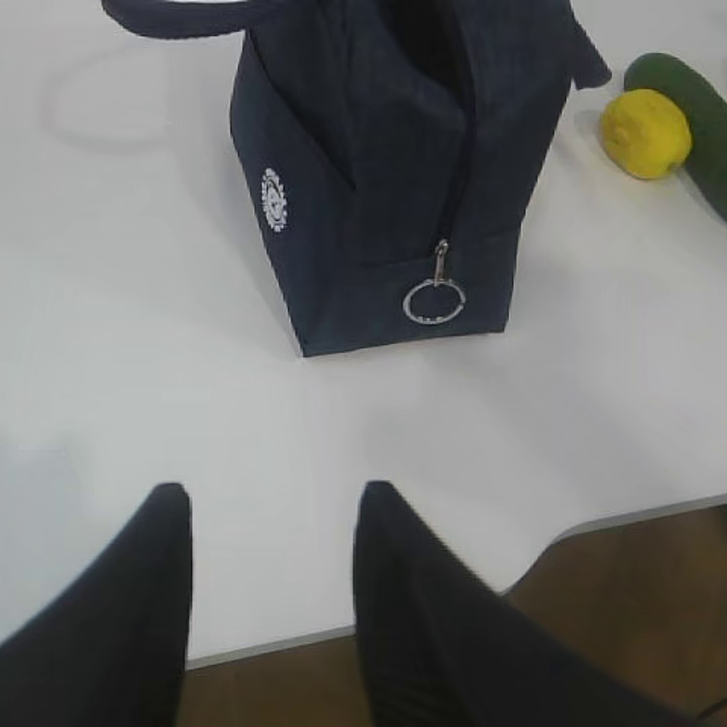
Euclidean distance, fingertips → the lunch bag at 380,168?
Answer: about 230 mm
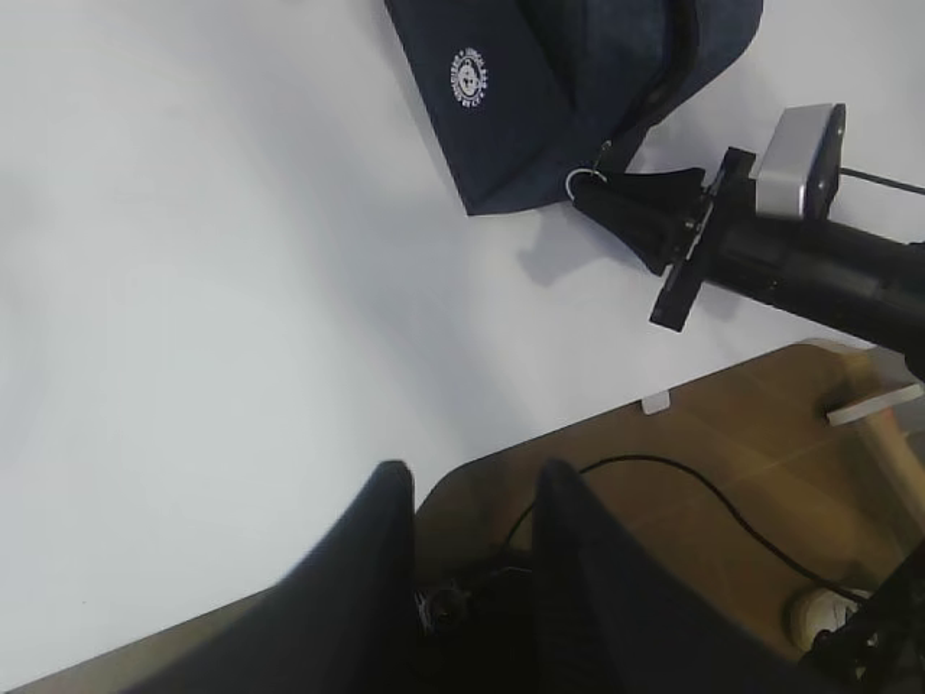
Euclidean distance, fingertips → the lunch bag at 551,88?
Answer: about 325 mm
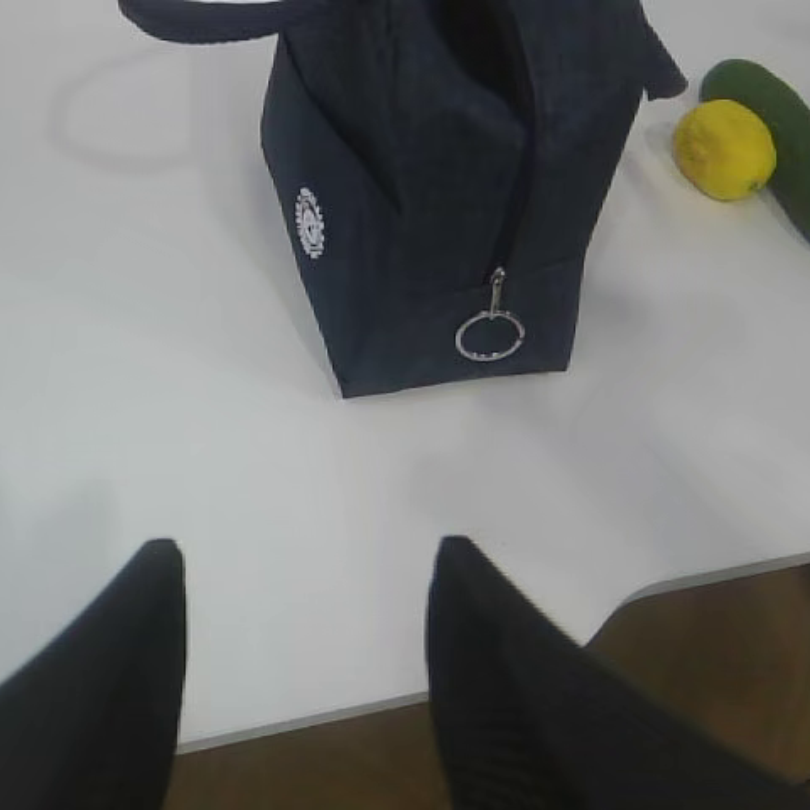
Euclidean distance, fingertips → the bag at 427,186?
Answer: about 230 mm
